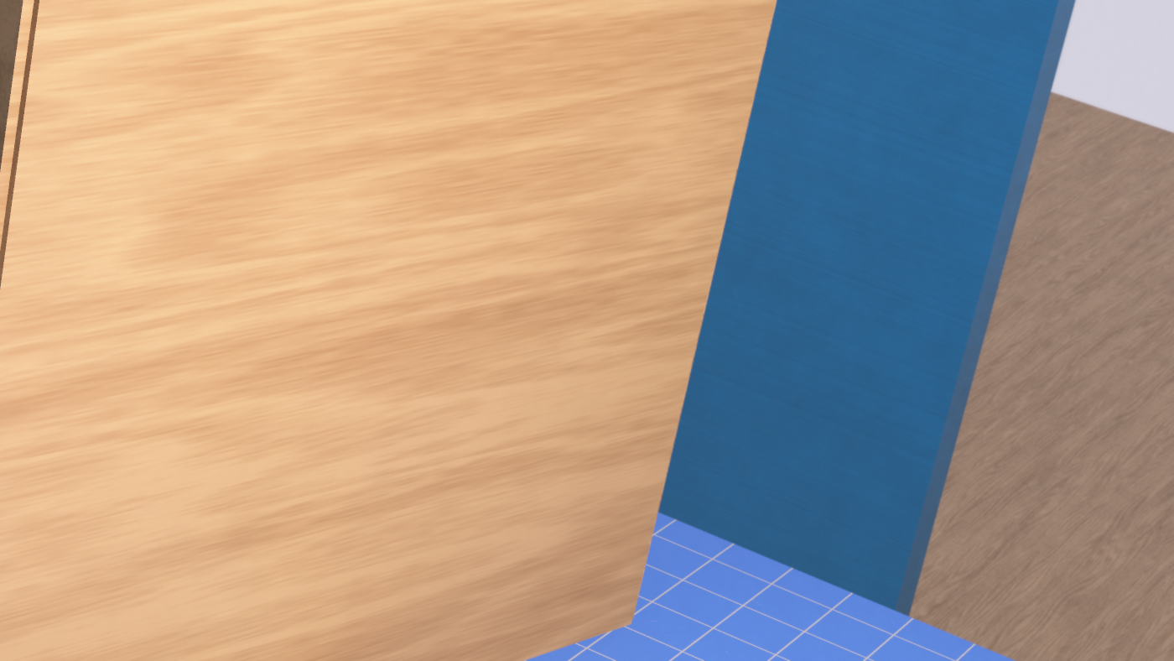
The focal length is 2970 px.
- What depth does the camera see pixel x=133, y=299 at? Round it.
- 1.4m
- Based on this photo, what's the distance between pixel x=732, y=590 and pixel x=362, y=405? Round it.
- 0.4m
- Determine the distance from pixel x=421, y=503 to pixel x=106, y=656. Round it.
- 0.2m
- Report the point-to-point distance between pixel x=679, y=445 and pixel x=133, y=299. Round it.
- 1.6m
- Of the two, pixel x=429, y=490 and pixel x=679, y=445, which is closest to the camera?
- Pixel x=429, y=490
- What's the depth of pixel x=362, y=405 in this frame? Round it.
- 1.5m
